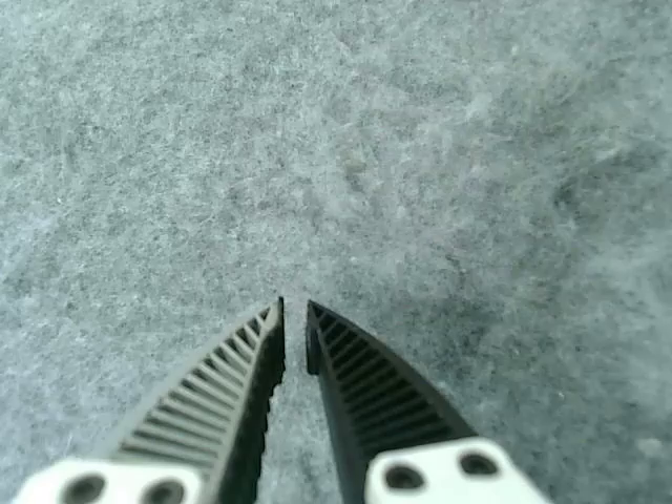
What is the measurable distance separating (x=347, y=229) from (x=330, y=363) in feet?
0.187

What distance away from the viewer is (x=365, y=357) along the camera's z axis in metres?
0.119

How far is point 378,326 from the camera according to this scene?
0.505ft

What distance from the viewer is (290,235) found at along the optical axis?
6.46 inches

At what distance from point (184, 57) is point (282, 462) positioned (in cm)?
15.2

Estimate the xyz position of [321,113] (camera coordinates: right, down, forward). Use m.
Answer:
(-0.005, -0.051, 0.170)

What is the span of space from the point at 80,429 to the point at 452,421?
0.432ft

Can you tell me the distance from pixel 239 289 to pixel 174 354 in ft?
0.101

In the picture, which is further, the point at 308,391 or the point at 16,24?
the point at 16,24

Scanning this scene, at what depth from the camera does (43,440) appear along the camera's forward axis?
6.44 inches

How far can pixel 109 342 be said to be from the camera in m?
0.165

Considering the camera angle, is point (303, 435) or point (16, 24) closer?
point (303, 435)

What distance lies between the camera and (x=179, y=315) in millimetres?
164

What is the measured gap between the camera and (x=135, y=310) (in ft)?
0.545

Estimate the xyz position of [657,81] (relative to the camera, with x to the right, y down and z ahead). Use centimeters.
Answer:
(10.7, -5.8, 15.6)

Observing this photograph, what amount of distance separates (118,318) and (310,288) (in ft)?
0.226

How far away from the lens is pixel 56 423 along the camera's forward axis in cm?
16.4

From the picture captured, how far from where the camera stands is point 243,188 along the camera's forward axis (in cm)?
17.0

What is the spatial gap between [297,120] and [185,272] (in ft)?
0.222

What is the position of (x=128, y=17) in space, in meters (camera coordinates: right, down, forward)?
(-0.084, -0.098, 0.194)
